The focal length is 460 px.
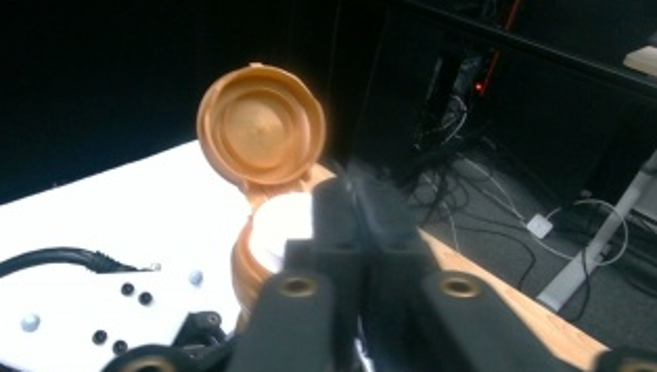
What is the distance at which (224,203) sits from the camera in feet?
1.66

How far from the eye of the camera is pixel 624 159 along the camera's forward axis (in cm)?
148.7

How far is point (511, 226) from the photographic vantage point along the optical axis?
5.632 feet

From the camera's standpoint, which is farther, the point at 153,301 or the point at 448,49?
the point at 448,49

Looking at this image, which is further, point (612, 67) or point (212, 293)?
point (612, 67)

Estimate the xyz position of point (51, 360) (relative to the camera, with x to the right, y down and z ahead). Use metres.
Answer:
(-0.078, 0.049, 0.124)

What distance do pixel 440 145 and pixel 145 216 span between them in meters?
1.56

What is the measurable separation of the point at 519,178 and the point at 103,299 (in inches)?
76.57

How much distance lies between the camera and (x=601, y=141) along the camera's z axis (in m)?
1.53

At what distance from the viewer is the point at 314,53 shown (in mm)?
1435

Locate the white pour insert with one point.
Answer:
(283, 233)

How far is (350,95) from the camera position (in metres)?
1.53

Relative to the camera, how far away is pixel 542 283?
1498mm

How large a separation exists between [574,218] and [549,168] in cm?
21.0

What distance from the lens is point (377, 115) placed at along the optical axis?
1581 millimetres

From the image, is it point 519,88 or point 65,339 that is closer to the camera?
point 65,339

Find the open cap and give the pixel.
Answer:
(260, 126)

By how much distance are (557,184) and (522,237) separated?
0.25 m

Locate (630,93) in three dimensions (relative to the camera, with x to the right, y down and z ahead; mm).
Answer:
(569, -175, 875)
